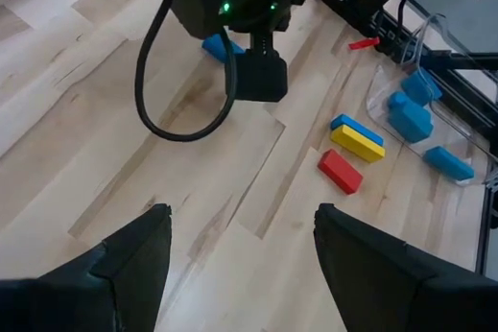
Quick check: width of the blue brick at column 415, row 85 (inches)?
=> Maybe 2.0 inches.
